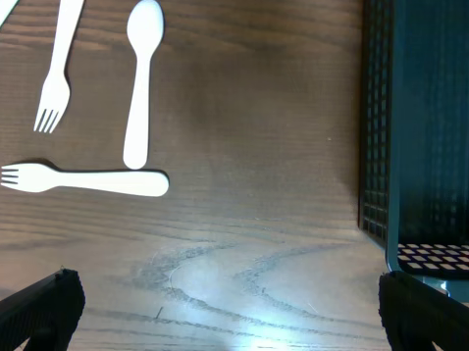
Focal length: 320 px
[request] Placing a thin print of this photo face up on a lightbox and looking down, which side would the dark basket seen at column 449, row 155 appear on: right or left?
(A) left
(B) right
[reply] (B)
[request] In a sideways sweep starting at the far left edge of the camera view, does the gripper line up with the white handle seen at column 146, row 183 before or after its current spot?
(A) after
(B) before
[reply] (B)
